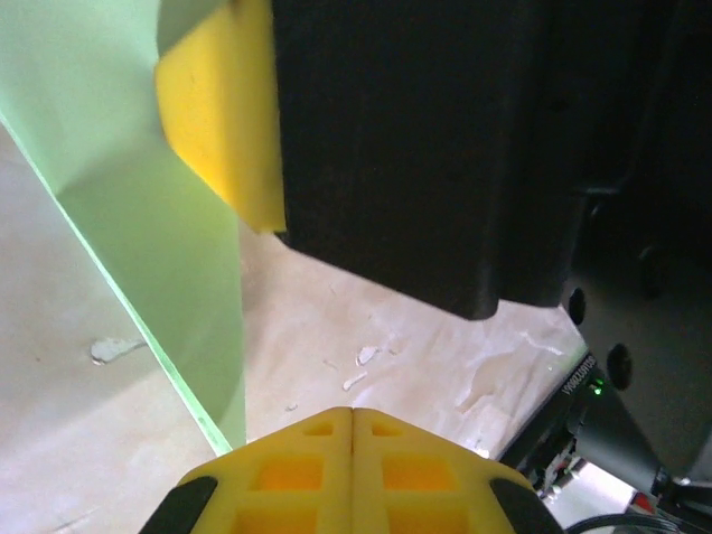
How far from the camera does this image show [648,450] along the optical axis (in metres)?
0.282

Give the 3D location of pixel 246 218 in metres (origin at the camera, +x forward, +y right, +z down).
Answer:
(0.068, -0.017, -0.007)

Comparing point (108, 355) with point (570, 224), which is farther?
point (108, 355)

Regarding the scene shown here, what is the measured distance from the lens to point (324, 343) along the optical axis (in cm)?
13.6

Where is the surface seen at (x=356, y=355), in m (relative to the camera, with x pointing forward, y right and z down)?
(0.149, 0.000, 0.030)

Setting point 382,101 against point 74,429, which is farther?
point 74,429

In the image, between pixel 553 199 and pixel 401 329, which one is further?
pixel 401 329

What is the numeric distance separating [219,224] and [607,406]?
309 mm

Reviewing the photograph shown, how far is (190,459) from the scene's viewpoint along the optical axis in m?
0.115

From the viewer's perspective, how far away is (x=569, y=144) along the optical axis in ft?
0.196

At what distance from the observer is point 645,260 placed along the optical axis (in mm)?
55

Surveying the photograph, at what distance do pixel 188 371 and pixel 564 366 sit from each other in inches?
10.76

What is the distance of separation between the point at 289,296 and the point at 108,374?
0.156 ft

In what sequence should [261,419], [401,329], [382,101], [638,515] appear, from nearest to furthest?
[382,101] → [261,419] → [401,329] → [638,515]

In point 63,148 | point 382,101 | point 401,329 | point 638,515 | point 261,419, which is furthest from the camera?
point 638,515

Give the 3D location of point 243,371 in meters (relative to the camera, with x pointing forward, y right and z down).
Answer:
(0.118, -0.030, 0.028)

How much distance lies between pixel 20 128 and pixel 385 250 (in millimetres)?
64

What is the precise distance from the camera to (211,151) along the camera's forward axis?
0.070 metres

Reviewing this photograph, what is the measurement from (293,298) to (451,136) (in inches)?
3.07

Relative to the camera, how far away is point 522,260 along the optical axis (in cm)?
6.8

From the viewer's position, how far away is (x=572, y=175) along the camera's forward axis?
0.062 m

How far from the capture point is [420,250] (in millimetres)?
63

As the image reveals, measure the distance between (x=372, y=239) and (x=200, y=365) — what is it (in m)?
0.067
